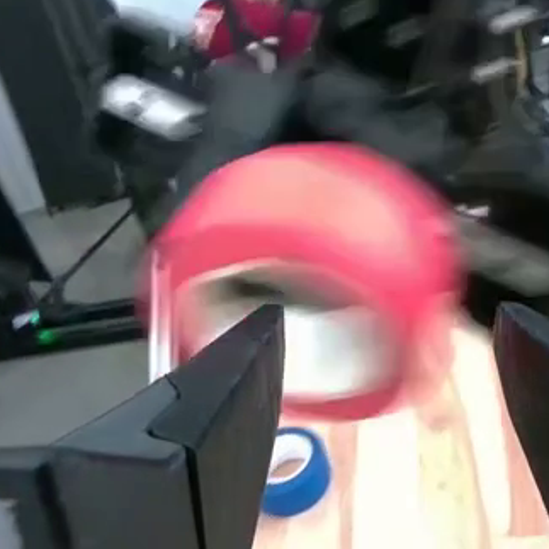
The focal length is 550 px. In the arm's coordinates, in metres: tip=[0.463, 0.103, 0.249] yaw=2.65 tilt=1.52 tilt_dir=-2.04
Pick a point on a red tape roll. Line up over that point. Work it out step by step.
Red tape roll: pixel (311, 216)
Where the gripper would land: (403, 345)
Offset right in the image ≈ -0.011 m
Offset up in the image ≈ 0.012 m
Image right, in the arm's axes = (cos(yaw), sin(yaw)) = (cos(2.65), sin(2.65)) = (-0.882, 0.472)
Image up, in the arm's axes = (-sin(yaw), cos(yaw)) = (-0.472, -0.882)
Move = offset right × image right + offset up × image up = -0.011 × (-0.882, 0.472) + 0.012 × (-0.472, -0.882) = (0.004, -0.016) m
Target = tip + move = (0.463, 0.103) + (0.004, -0.016) = (0.467, 0.087) m
Distance to move = √(0.004² + (-0.016)²) = 0.016 m
Lined up before moving (within 0.02 m)? 0.016 < 0.02, so yes
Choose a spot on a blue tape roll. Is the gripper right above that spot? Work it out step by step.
Blue tape roll: pixel (296, 488)
Where the gripper would land: (403, 345)
Offset right in the image ≈ -0.107 m
Offset up in the image ≈ 0.179 m (measured in the arm's xy plane; from this camera angle, the point appears below the landing spot)
Image right, in the arm's axes = (cos(yaw), sin(yaw)) = (cos(2.65), sin(2.65)) = (-0.882, 0.472)
Image up, in the arm's axes = (-sin(yaw), cos(yaw)) = (-0.472, -0.882)
Move = offset right × image right + offset up × image up = -0.107 × (-0.882, 0.472) + 0.179 × (-0.472, -0.882) = (0.010, -0.208) m
Target = tip + move = (0.463, 0.103) + (0.010, -0.208) = (0.473, -0.105) m
Distance to move = √(0.010² + (-0.208)²) = 0.208 m
Lined up (within 0.02 m)? 0.208 ≥ 0.02, so no
